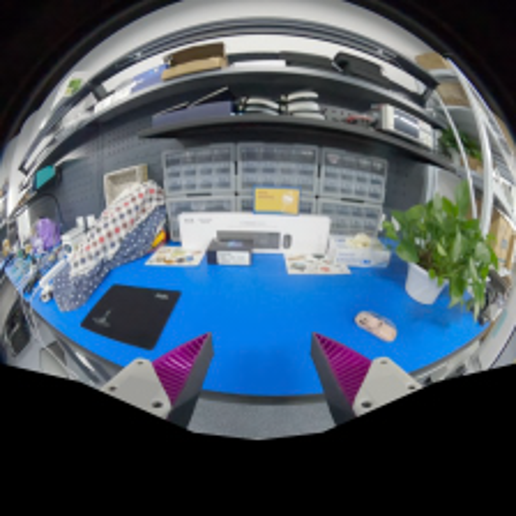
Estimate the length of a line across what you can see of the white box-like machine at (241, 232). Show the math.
True size ≈ 53.4 cm
Edge pixels: (180, 230), (327, 235)
Size in pixels = √((327 - 180)² + (235 - 230)²) = 147 px
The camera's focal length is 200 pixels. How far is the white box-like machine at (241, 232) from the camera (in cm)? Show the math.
Depth = focal length × true size / size in pixels = 200 × 53.4 / 147 = 72.7 cm
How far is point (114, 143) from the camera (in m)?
0.727
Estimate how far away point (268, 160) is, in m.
0.636
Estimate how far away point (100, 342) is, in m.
0.321
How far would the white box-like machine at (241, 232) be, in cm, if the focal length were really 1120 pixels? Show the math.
Depth = focal length × true size / size in pixels = 1120 × 53.4 / 147 = 406.9 cm
